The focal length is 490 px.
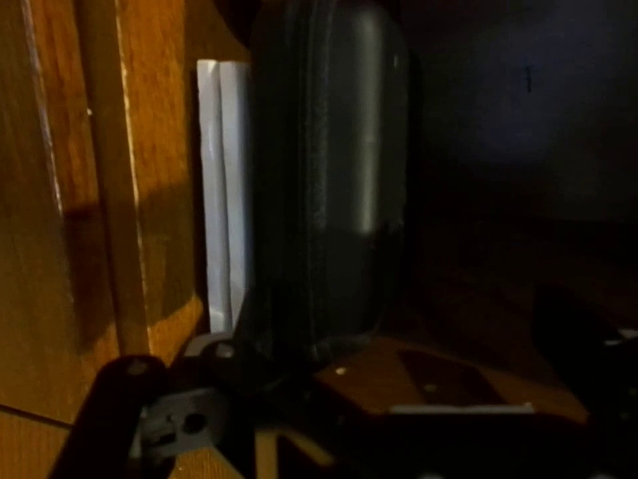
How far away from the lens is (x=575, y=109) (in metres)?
0.431

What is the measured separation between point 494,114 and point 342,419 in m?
0.430

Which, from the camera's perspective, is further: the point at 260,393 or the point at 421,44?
the point at 421,44

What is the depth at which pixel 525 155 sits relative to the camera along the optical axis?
1.490 ft

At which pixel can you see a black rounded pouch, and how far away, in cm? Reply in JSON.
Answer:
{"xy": [349, 173], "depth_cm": 14.8}

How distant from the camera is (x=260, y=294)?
142 millimetres

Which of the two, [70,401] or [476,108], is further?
[476,108]

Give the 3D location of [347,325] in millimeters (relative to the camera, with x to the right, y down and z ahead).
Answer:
(9, 28, 160)

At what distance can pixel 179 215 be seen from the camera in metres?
0.169

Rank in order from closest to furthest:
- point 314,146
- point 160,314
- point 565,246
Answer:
1. point 314,146
2. point 160,314
3. point 565,246

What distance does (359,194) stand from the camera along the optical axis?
151 millimetres

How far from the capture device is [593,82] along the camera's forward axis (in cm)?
42.1

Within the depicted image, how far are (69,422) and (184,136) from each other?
0.335 ft

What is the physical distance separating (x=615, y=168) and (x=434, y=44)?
0.641 feet

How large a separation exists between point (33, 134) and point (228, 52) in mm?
80

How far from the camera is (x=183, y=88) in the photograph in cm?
16.4

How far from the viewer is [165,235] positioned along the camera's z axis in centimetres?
16.3

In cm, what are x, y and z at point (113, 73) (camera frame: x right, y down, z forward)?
(-6.0, -4.8, 14.0)
